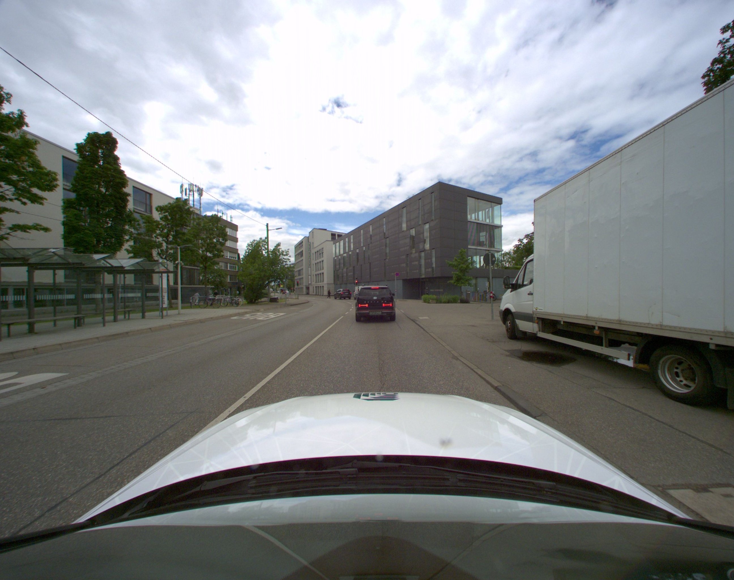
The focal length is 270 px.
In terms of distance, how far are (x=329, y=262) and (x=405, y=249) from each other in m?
39.2

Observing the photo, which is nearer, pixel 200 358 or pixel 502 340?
pixel 200 358

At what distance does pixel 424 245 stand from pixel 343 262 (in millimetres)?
30217

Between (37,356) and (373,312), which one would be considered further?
(373,312)

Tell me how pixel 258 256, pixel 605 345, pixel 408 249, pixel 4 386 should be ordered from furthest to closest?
pixel 408 249
pixel 258 256
pixel 4 386
pixel 605 345

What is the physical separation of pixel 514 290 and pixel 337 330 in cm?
596

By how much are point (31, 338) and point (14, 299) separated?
170 cm

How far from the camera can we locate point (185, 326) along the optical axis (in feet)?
40.1

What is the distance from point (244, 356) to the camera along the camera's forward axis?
6.52 metres

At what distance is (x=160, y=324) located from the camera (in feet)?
37.9

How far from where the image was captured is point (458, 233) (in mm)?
31722

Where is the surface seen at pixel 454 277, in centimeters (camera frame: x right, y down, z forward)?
(820, -111, 2724)

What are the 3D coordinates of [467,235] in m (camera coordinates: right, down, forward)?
(11.29, -6.19, 32.59)

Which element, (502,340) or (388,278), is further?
(388,278)

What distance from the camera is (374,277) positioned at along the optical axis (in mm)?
45860

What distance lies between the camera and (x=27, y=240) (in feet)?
67.1

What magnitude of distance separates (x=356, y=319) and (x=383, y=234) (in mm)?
32120

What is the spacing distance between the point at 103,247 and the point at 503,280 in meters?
25.5

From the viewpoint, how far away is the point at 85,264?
9369 mm

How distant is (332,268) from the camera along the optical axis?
73.3 metres

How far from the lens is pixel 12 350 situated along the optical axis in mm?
6651

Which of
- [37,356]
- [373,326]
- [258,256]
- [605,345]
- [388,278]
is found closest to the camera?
[605,345]

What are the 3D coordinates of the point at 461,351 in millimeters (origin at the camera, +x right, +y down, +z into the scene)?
(2099, 1461, 6442)
